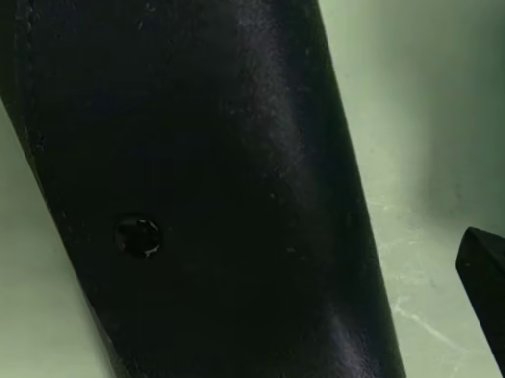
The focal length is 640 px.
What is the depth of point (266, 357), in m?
0.14
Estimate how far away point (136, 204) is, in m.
0.13
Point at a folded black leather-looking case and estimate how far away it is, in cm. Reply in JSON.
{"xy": [212, 202], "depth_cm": 13.1}
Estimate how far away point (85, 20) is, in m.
0.12
